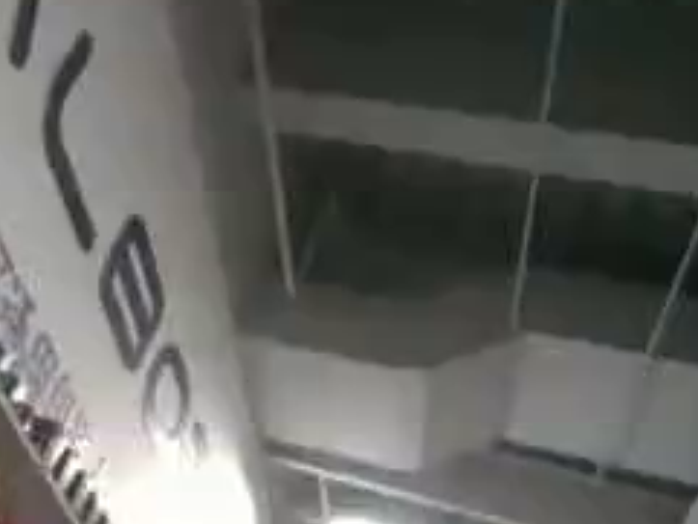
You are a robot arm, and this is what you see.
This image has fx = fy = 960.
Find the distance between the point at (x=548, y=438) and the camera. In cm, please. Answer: 579.3 cm
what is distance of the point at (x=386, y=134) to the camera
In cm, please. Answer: 400.1 cm
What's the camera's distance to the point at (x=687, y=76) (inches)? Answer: 147.7 in
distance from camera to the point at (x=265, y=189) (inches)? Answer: 192.8 in
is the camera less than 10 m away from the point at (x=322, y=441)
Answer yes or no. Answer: yes
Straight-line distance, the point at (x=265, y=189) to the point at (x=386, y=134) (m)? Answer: 1.072 m
